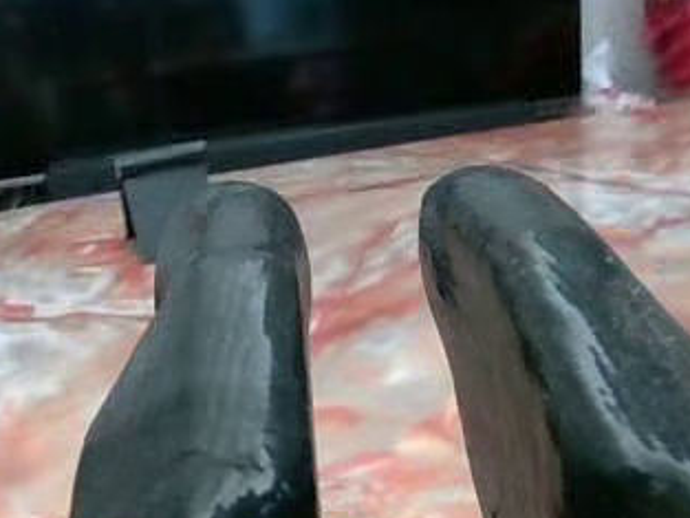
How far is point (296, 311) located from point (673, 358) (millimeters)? My estimate is 30 mm.
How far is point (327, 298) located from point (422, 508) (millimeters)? My estimate is 230 mm.
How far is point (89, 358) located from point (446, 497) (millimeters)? My estimate is 252 mm.
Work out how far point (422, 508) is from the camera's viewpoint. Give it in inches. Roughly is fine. About 14 in from the camera.
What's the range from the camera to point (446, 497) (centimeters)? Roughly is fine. Depth: 36 cm.
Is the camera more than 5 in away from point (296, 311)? No.
